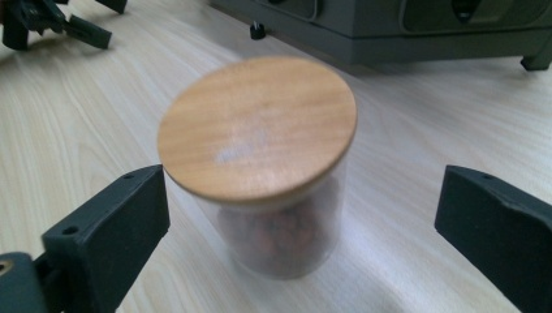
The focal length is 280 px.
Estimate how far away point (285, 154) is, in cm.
7.8
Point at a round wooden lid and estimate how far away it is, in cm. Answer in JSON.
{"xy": [259, 123], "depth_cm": 8.7}
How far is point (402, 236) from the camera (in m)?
0.14
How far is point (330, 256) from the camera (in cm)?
13.6
